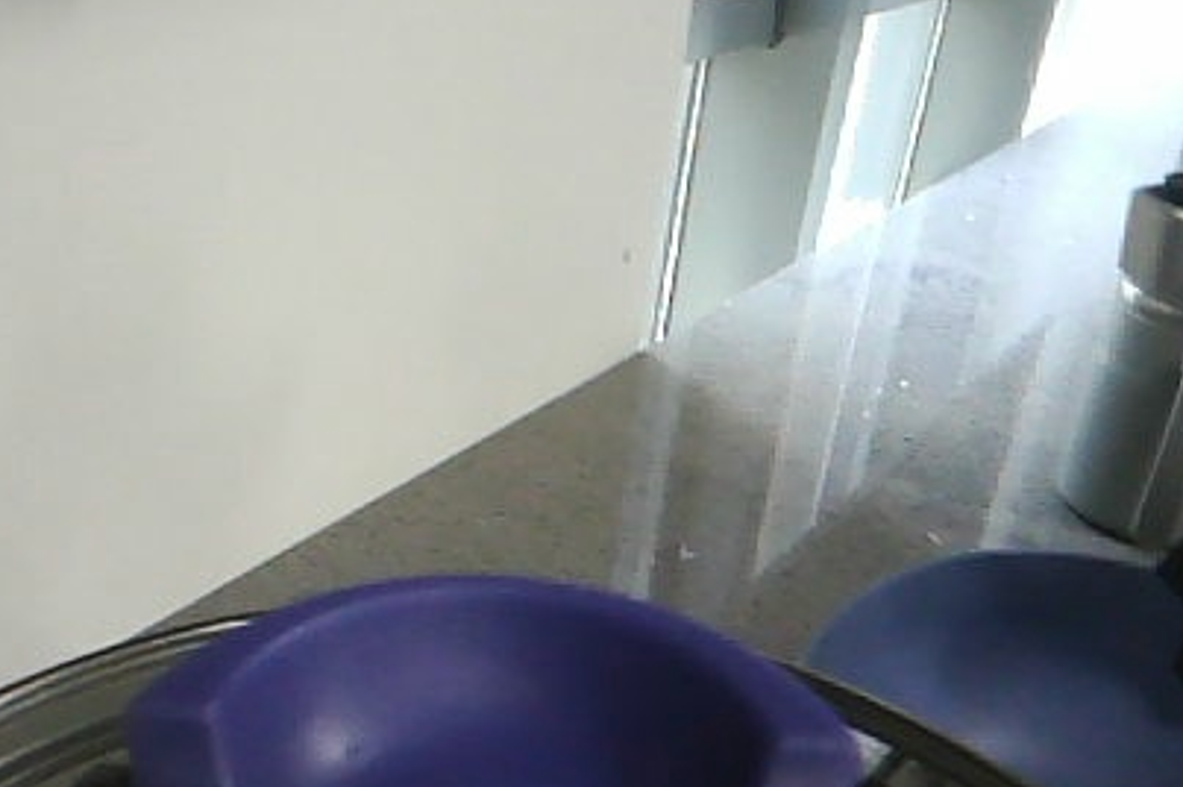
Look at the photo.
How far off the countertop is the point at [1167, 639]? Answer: Approximately 69 millimeters
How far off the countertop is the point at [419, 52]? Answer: Approximately 186 millimeters
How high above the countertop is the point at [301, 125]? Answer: Approximately 168 millimeters
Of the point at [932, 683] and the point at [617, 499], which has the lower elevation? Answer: The point at [617, 499]
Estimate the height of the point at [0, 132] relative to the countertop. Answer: Approximately 188 millimeters
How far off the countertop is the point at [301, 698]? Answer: Approximately 244 millimeters
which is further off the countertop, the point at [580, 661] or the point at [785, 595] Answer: The point at [580, 661]
